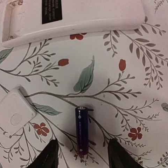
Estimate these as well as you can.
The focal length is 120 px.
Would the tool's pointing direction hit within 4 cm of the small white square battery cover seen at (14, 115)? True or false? false
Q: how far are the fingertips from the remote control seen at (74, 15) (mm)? It's 104 mm.
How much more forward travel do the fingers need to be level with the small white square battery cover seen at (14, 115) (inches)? About 0.7 in along the axis.
